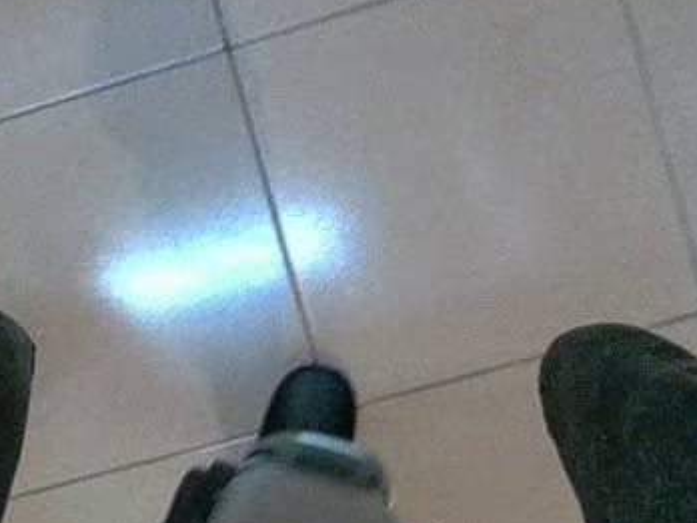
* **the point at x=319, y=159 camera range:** 63.2cm.
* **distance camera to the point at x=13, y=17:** 62.3cm.
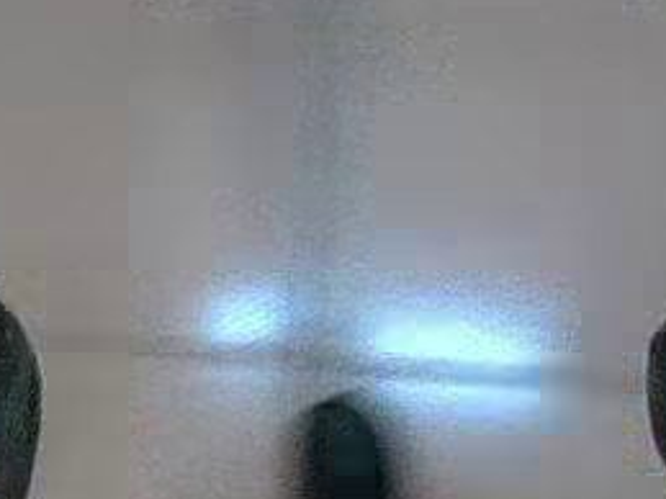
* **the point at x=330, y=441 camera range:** 62.7cm.
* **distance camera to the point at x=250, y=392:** 63.6cm.
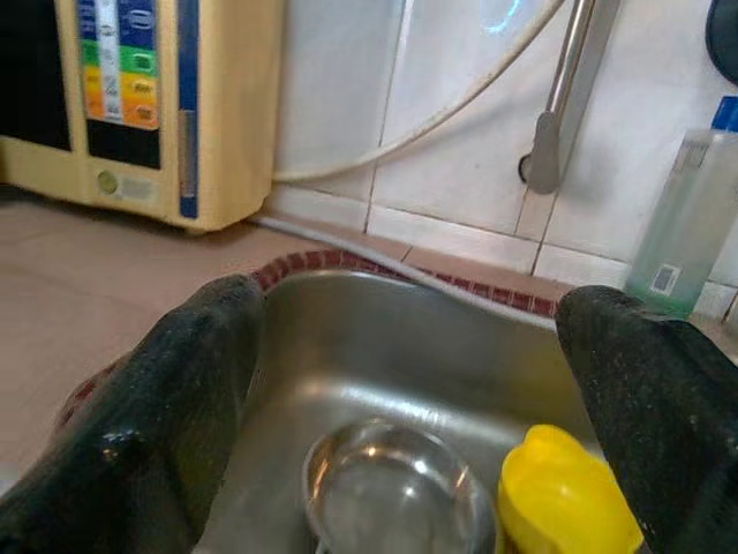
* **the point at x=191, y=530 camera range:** 6.6cm.
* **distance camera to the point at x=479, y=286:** 44.5cm.
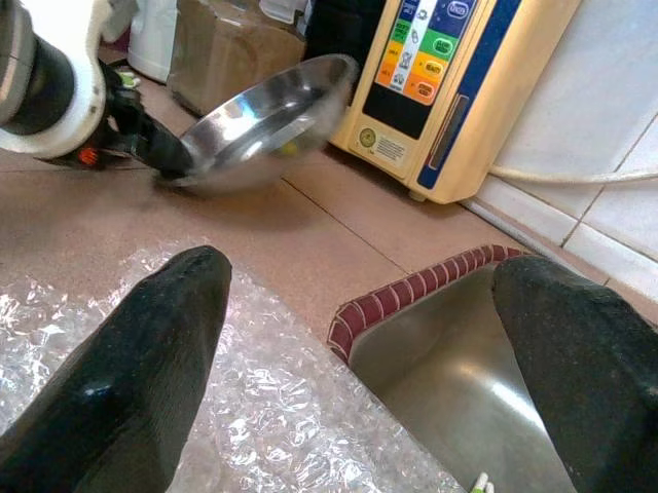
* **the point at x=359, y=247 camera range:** 32.2cm.
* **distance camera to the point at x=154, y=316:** 6.6cm.
